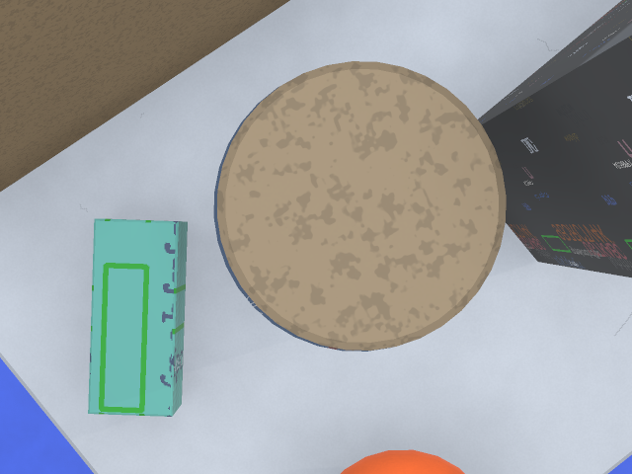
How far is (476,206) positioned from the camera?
0.641 ft

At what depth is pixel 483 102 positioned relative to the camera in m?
0.34

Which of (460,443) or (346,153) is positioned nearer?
(346,153)

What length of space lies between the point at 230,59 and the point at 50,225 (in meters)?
0.09

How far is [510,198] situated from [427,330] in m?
0.12

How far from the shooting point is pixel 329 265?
0.20 meters

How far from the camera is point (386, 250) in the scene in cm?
19.5

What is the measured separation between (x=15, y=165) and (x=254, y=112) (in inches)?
6.20

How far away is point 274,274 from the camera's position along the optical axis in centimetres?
19.6

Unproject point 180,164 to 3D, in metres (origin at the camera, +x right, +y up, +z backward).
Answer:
(-0.052, 0.028, -0.346)

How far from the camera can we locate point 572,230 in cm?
26.3

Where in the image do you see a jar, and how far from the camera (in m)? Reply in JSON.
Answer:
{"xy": [359, 206], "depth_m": 0.195}

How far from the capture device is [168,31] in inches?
11.25

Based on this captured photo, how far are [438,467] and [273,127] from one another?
0.16 m

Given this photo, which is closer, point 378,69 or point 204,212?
point 378,69

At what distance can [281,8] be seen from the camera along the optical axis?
1.131 feet

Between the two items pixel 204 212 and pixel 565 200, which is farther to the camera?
pixel 204 212

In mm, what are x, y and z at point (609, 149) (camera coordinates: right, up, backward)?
(60, 18, -185)
